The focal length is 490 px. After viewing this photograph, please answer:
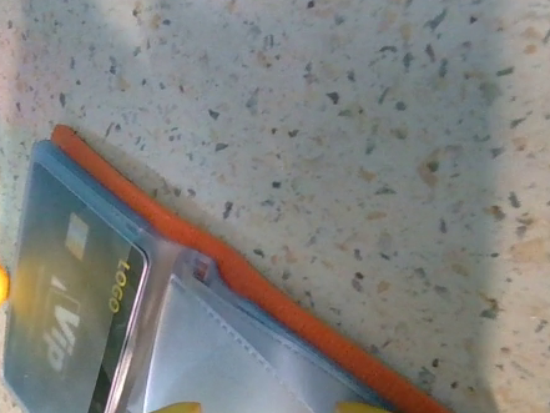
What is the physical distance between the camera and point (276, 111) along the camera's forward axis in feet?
0.337

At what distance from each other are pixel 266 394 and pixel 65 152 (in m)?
0.093

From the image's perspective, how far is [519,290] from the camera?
0.255 ft

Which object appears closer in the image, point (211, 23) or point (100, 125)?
point (211, 23)

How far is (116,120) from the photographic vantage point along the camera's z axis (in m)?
0.135

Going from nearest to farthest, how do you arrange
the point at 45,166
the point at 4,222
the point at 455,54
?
the point at 455,54 → the point at 45,166 → the point at 4,222

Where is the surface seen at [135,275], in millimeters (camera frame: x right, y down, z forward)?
(-34, 17, 116)

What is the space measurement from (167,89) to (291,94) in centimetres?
3.7

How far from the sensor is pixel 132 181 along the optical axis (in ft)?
0.435

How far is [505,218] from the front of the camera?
0.078 metres

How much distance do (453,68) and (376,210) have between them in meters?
0.027

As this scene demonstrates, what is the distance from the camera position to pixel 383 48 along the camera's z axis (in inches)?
3.47

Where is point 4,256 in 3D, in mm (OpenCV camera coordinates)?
(-105, 19, 185)

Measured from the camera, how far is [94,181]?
132mm

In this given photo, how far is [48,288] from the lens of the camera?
14.3 cm

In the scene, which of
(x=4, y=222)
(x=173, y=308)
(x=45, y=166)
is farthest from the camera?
(x=4, y=222)

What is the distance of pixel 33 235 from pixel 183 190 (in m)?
0.057

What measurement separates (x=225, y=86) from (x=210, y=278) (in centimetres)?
4.3

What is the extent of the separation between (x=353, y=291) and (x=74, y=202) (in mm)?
79

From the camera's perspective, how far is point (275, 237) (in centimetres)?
10.6

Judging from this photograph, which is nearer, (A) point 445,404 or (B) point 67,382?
(A) point 445,404

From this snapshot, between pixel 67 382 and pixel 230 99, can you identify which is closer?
pixel 230 99

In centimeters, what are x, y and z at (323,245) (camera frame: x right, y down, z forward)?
(1.0, 0.8, 9.9)
